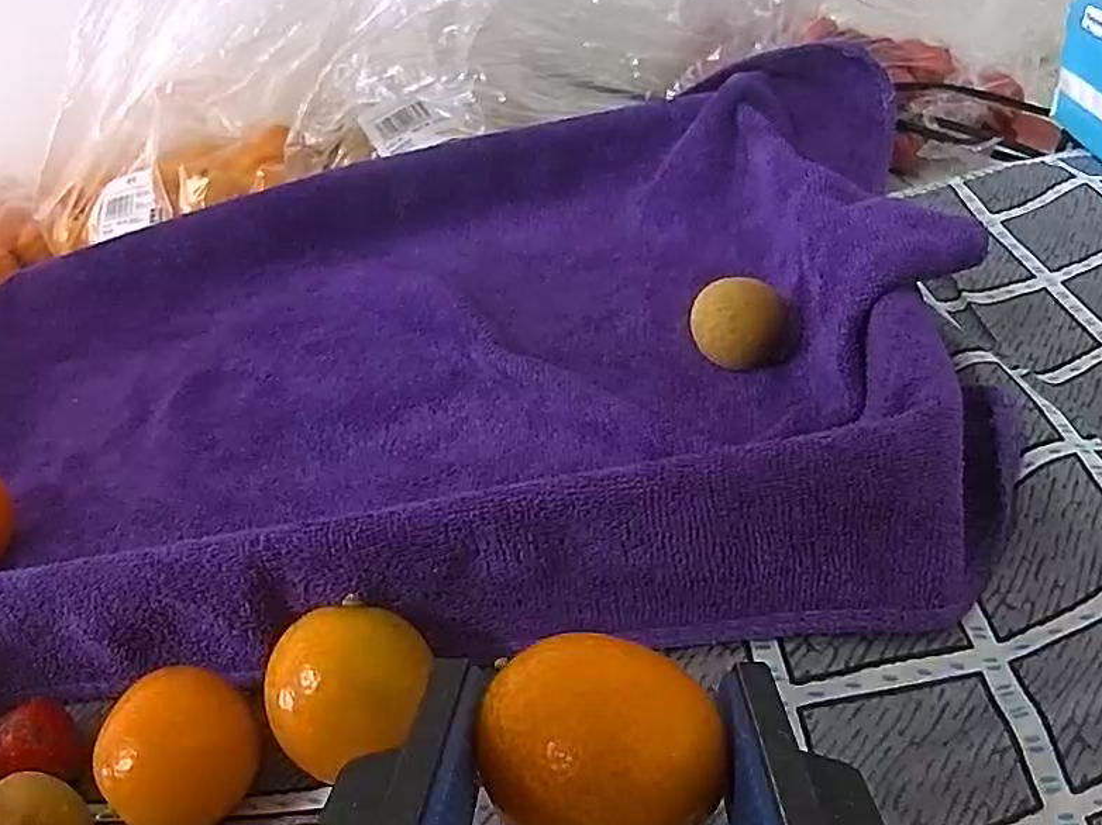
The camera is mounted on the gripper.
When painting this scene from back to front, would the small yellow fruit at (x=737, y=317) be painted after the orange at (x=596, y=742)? no
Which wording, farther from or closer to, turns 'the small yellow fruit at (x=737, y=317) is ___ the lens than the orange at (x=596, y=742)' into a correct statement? farther from
